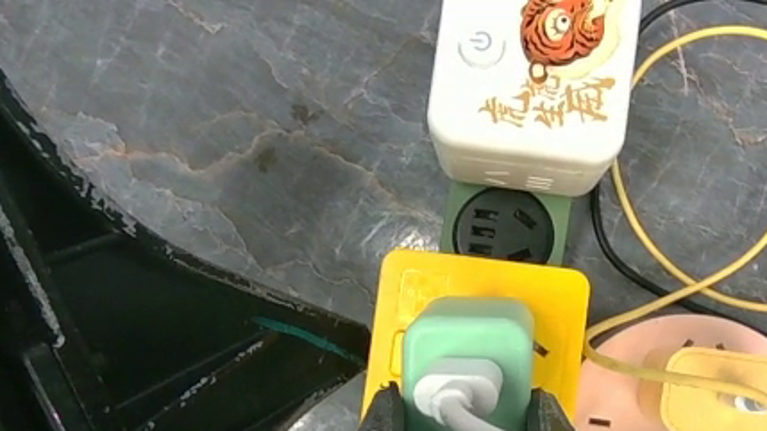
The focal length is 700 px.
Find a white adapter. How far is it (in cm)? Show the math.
Pixel: (531, 79)
Edges: (436, 61), (631, 88)
Apparent span = √((631 - 436)² + (88 - 61)²) = 197 px
Actual span ≈ 5.5 cm
Depth = focal length · actual span / apparent span = 700 · 5.5 / 197 = 19.5 cm
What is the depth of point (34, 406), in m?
0.132
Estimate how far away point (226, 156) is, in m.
0.294
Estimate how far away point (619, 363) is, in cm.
22.3
